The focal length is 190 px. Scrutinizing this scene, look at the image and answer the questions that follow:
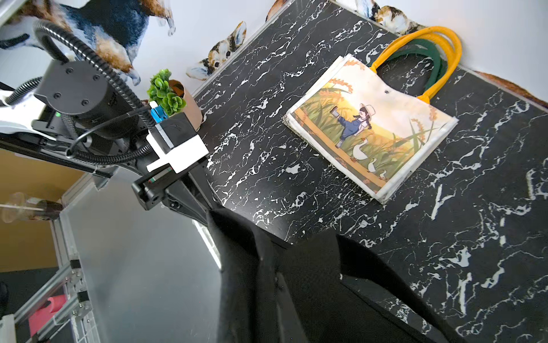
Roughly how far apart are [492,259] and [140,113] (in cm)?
65.1

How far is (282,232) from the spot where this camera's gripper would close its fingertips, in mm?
424

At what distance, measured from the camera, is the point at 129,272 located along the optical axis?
0.60 meters

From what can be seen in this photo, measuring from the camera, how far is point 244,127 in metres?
0.63

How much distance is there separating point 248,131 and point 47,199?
879 mm

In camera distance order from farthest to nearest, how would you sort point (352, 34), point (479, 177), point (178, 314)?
1. point (352, 34)
2. point (178, 314)
3. point (479, 177)

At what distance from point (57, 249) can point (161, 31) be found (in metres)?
0.82

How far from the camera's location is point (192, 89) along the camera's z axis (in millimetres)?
756

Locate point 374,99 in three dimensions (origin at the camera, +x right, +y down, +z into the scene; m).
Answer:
(0.294, -0.189, 0.519)

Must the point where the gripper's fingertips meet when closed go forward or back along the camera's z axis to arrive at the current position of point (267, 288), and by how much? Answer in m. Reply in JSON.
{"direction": "back", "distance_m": 0.018}

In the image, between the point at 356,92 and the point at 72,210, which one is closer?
the point at 356,92

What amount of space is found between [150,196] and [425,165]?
0.57 metres

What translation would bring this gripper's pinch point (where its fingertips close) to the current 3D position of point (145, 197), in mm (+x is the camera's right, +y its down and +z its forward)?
(-145, -25, 136)

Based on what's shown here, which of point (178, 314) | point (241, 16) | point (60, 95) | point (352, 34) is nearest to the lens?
point (60, 95)

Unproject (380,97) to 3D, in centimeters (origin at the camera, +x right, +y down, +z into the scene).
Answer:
(30.8, -19.2, 51.5)

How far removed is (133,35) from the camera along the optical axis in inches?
22.03

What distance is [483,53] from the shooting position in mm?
463

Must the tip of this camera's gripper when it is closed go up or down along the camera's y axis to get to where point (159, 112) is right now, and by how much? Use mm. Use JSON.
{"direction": "up", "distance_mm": 118}

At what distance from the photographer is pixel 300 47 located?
2.168 ft

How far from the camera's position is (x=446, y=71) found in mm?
469

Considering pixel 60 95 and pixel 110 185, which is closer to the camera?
pixel 60 95

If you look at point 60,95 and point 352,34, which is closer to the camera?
point 60,95

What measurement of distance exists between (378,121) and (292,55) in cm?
36.1

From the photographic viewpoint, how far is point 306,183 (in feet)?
1.72

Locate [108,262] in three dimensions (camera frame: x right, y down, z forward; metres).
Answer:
(-0.521, 0.274, 0.634)

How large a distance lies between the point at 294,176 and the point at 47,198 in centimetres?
100.2

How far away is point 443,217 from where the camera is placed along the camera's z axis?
42.2cm
